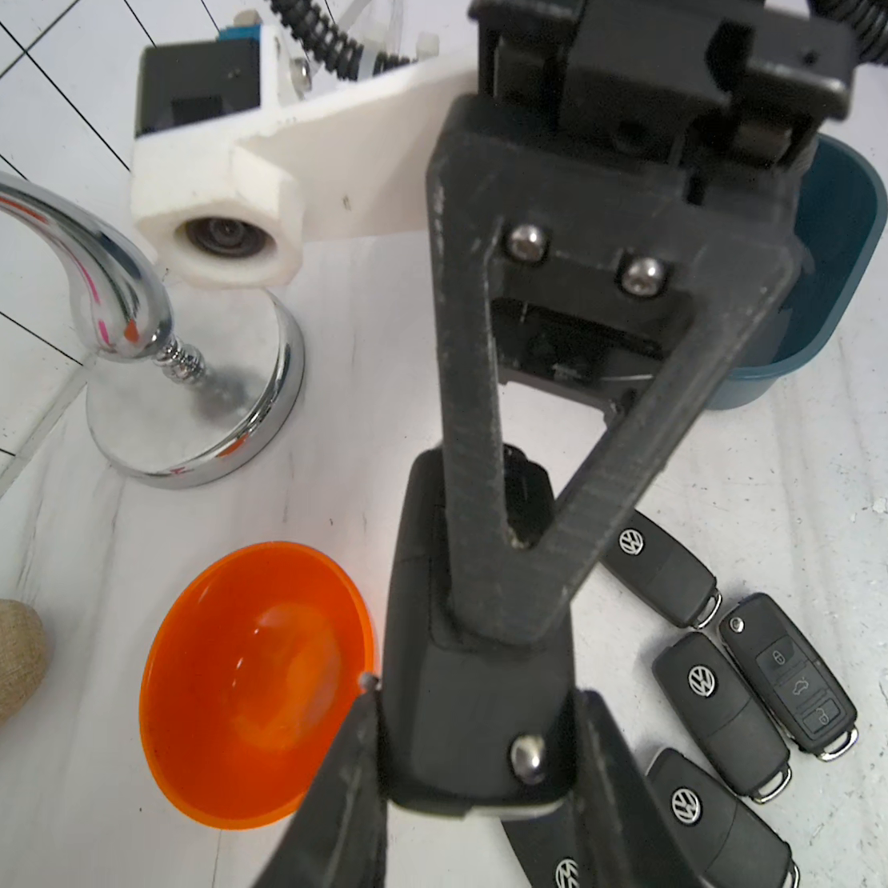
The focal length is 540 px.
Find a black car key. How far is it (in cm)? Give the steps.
Position in the image: (784, 670)
Endpoints: (762, 701), (819, 657)
Apparent size = √((819 − 762)² + (701 − 657)²) = 72 px
True size ≈ 3.3 cm
Depth = focal length × true size ÷ apparent size = 540 × 3.3 ÷ 72 = 24.8 cm
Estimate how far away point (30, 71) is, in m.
0.351
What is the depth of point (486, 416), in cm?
8.7
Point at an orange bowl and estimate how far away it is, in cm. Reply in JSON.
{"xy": [262, 653], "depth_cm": 28.4}
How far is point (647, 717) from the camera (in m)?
0.262
